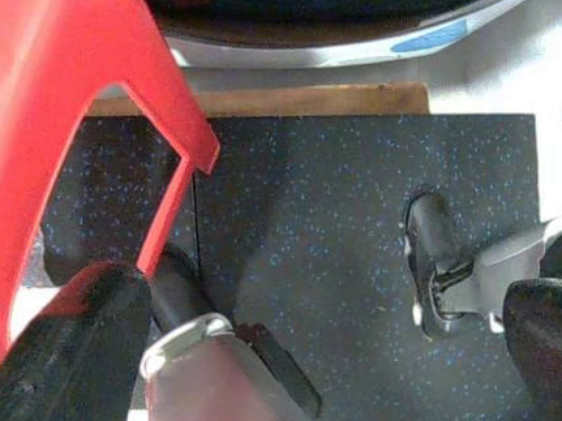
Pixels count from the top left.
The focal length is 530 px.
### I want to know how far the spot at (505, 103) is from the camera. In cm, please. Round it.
83

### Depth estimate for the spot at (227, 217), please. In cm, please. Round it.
66

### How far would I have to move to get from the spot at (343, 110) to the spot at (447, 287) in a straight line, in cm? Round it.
29

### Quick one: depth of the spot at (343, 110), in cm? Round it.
76

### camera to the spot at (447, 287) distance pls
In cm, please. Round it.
66

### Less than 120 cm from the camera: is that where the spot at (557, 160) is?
yes

